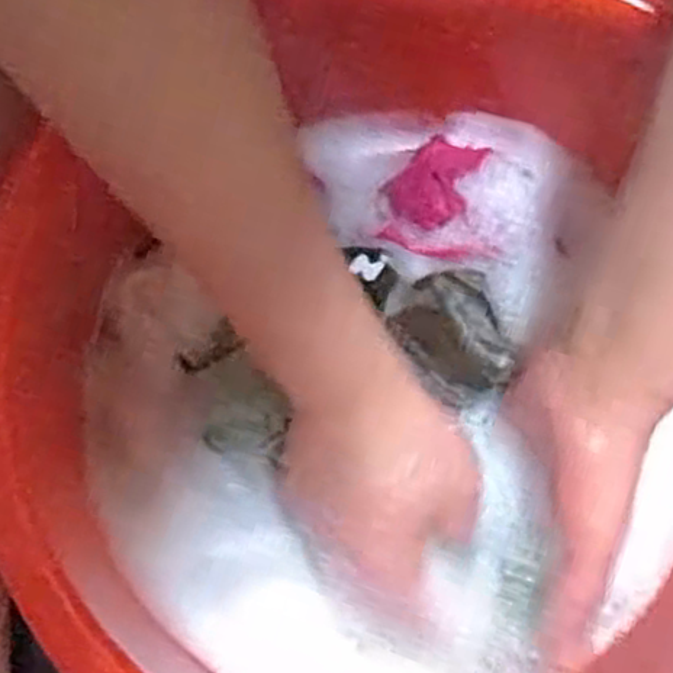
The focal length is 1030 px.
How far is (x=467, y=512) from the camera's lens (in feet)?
1.450

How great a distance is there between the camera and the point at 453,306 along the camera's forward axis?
1.681 ft

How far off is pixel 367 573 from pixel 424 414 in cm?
7.6

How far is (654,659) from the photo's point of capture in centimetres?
49.6

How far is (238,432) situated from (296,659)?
0.360ft

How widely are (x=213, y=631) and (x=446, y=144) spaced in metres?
0.268

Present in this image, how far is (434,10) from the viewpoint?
532 millimetres

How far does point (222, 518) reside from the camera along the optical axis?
0.496 metres

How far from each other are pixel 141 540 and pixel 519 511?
0.177 metres

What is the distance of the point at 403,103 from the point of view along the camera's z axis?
54.4 centimetres

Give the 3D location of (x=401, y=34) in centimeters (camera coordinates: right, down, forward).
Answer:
(3.2, -15.6, 53.5)

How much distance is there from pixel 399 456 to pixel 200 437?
127 millimetres

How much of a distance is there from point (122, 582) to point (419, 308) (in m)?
0.193

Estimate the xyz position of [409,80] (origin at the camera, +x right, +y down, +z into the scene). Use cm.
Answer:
(3.7, -13.3, 54.1)

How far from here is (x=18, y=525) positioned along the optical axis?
0.358 m

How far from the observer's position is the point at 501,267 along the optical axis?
522 millimetres

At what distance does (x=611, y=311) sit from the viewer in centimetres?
42.5

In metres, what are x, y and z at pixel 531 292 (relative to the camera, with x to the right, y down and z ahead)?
(0.096, -0.022, 0.523)
